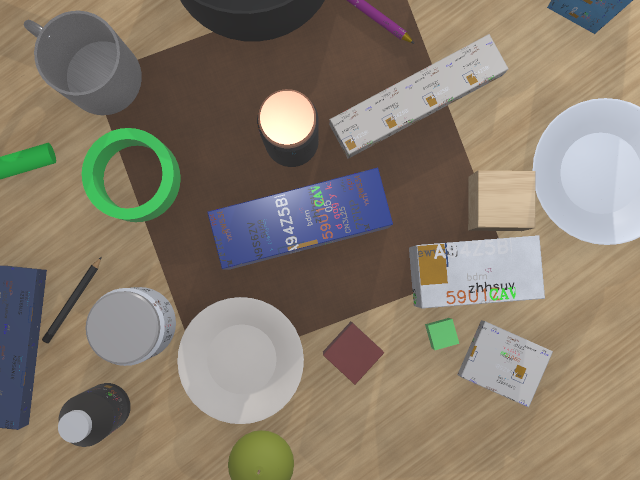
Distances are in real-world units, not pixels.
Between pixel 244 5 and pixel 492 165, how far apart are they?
339mm

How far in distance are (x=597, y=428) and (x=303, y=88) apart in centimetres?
51.1

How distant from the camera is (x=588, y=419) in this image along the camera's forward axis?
0.980 metres

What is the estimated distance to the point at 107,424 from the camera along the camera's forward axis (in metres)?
0.883

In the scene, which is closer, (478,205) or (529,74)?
(478,205)

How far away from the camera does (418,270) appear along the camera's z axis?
910mm

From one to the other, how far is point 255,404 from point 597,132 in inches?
19.54

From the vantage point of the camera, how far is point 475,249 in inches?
35.74

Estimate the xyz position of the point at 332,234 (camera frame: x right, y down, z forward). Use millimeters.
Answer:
(13, -6, 916)

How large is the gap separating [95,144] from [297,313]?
0.956 feet

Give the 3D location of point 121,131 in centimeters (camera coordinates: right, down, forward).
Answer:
(-21.7, -11.8, 94.5)

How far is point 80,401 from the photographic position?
34.51 inches

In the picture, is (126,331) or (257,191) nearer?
(126,331)

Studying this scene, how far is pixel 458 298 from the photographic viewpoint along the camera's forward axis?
0.906m

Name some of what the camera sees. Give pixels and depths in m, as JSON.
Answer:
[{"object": "pencil", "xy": [71, 302], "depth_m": 0.976}, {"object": "block", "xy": [501, 200], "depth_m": 0.928}]

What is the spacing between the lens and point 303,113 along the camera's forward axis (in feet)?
2.780

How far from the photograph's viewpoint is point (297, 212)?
0.917 meters
